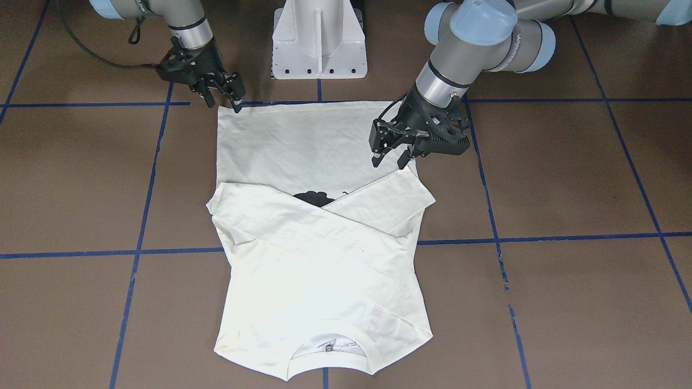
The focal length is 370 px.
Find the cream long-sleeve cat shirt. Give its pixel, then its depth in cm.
(318, 257), 81.6 cm
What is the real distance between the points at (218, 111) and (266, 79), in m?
0.160
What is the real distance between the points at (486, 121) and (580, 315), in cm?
51.7
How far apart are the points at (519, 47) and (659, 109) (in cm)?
81.9
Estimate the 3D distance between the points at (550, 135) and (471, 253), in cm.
41.3
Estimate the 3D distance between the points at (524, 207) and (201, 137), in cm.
80.8
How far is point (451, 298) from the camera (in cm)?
80.0
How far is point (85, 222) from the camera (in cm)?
83.3
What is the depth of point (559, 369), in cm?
75.0
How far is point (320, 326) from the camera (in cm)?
76.0
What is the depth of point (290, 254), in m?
0.814
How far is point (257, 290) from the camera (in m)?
0.778
